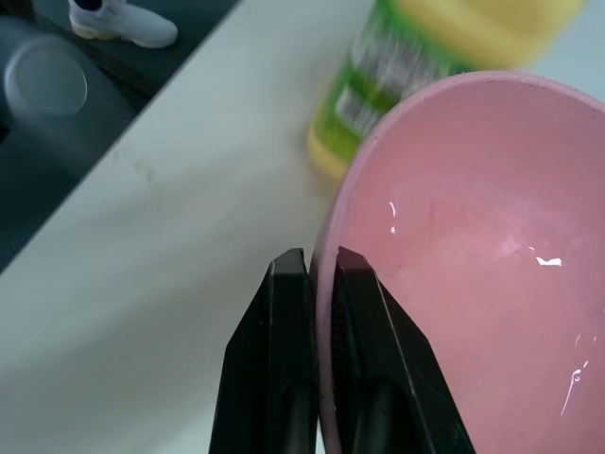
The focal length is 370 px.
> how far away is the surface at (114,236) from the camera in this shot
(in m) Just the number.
0.185
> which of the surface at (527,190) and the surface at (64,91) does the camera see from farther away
surface at (64,91)
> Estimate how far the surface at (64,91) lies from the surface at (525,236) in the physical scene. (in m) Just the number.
0.394
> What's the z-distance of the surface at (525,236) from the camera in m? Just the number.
0.143
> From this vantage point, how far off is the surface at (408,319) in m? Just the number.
0.068
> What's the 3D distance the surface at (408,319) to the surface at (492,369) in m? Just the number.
0.093
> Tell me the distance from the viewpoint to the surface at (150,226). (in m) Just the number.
0.191
